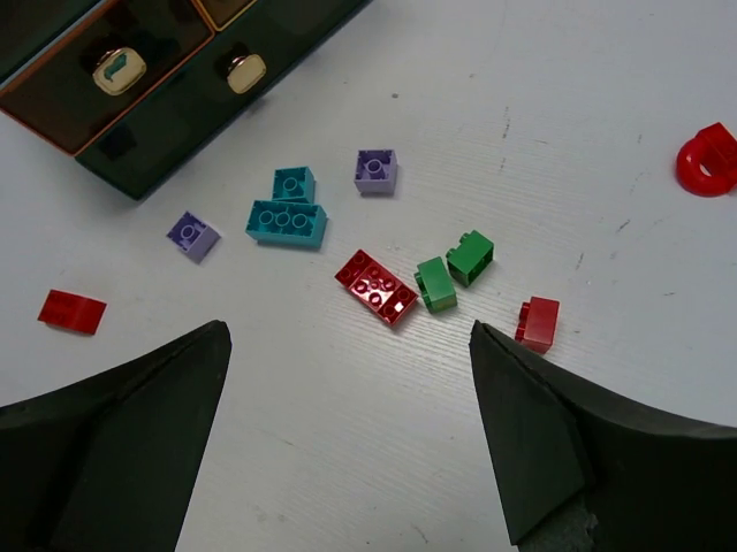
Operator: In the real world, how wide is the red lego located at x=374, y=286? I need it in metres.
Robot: The estimated width of the red lego located at x=374, y=286 is 0.031 m.
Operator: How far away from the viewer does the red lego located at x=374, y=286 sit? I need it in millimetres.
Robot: The depth of the red lego located at x=374, y=286 is 352 mm.
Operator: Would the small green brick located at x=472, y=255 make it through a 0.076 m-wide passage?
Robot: yes
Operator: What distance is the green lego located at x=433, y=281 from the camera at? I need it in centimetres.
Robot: The green lego located at x=433, y=281 sits 33.2 cm from the camera.
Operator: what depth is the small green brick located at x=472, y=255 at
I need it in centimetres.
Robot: The small green brick located at x=472, y=255 lies at roughly 33.1 cm from the camera.
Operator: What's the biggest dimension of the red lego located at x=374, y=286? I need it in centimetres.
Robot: Based on the photo, the length of the red lego located at x=374, y=286 is estimated at 6.3 cm.
